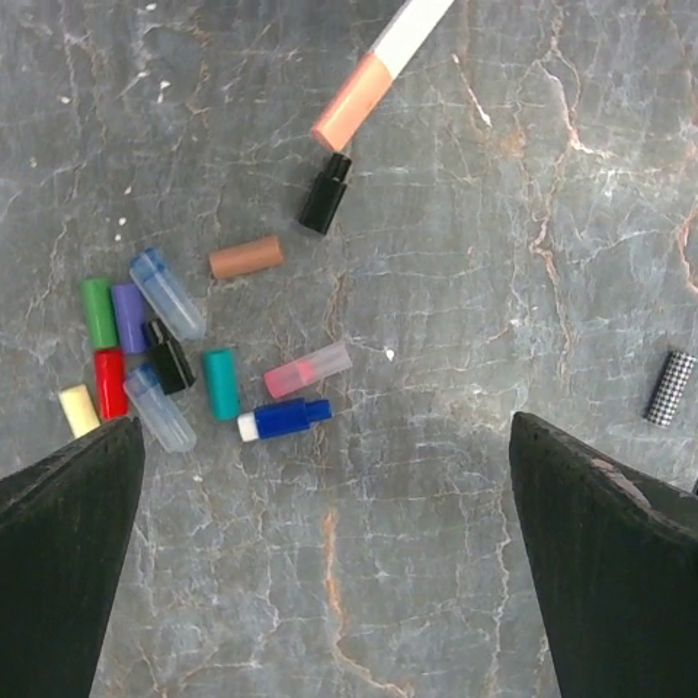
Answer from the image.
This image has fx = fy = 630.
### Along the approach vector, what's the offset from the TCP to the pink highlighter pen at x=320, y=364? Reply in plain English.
Ignoring sideways offset, the pink highlighter pen at x=320, y=364 is ahead of the fingertips along the gripper's axis by 9.1 cm.

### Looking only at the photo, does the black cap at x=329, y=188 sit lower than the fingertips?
No.

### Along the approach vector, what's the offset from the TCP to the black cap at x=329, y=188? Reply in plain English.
Ignoring sideways offset, the black cap at x=329, y=188 is ahead of the fingertips along the gripper's axis by 14.0 cm.

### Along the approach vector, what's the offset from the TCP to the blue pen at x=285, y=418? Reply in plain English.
Ignoring sideways offset, the blue pen at x=285, y=418 is ahead of the fingertips along the gripper's axis by 7.4 cm.

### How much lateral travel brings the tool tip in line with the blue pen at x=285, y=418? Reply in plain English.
With respect to the gripper tips, the lateral displacement of the blue pen at x=285, y=418 is 1.8 cm left.

